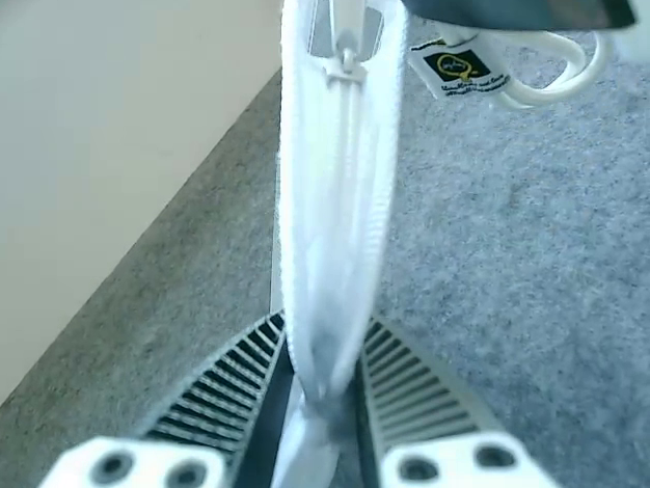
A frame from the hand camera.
How much distance separates the camera from the point at <135, 347>? Answer: The camera is 37.1 centimetres from the point at <135, 347>.
How much distance separates the camera from the point at <546, 443>? Answer: The camera is 20.0 centimetres from the point at <546, 443>.
How much distance separates the camera from the point at <62, 88>? Answer: The camera is 39.6 centimetres from the point at <62, 88>.
How much distance separates the camera from the point at <141, 153>? Answer: The camera is 45.8 centimetres from the point at <141, 153>.
How much distance separates the camera from the point at <314, 50>? Answer: The camera is 10.3 centimetres from the point at <314, 50>.
How much distance separates the camera from the point at <153, 89>? Answer: The camera is 45.1 centimetres from the point at <153, 89>.
